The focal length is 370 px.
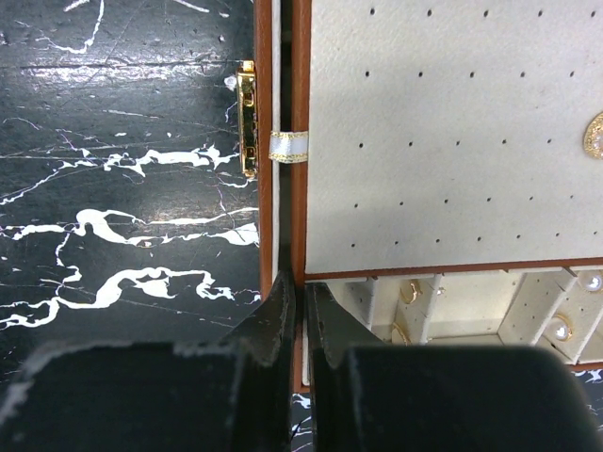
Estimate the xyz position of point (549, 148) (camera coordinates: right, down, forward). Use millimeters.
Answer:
(75, -25, 113)

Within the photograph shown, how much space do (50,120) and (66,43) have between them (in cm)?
3.4

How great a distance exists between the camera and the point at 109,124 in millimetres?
167

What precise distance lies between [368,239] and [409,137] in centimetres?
3.4

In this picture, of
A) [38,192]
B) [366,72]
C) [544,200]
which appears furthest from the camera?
[38,192]

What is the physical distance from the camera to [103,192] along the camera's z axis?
7.20 inches

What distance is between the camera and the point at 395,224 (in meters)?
0.119

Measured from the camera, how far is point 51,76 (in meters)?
0.155

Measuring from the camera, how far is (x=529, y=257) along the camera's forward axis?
13.1 centimetres

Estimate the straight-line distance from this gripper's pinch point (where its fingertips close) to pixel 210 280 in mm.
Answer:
88

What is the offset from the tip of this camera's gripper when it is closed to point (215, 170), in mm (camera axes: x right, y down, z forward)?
(-43, -49, 36)

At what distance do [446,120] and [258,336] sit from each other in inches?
3.09

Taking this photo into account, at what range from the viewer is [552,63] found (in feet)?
0.333

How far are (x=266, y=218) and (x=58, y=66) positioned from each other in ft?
0.373

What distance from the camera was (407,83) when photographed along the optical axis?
0.100 meters

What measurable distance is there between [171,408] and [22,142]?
18.8cm

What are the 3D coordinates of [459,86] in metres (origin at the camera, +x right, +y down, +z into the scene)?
(0.043, -0.040, 0.101)

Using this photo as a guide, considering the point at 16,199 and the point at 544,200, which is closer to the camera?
the point at 544,200

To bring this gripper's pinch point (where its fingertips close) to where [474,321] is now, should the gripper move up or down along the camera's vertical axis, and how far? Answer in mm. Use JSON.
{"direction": "down", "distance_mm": 24}

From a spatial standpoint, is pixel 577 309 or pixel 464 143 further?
pixel 577 309

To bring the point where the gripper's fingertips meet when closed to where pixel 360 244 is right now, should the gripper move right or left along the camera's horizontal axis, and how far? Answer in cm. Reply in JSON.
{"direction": "right", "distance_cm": 2.0}

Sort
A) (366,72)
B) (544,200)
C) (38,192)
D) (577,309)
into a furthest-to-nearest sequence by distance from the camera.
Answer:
(38,192) → (577,309) → (544,200) → (366,72)

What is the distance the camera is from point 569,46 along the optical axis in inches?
3.93

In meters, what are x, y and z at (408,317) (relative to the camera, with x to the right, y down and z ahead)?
(0.042, 0.036, 0.152)

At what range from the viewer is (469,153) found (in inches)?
4.35

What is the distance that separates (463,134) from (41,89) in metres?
0.170

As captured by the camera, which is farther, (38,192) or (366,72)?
(38,192)
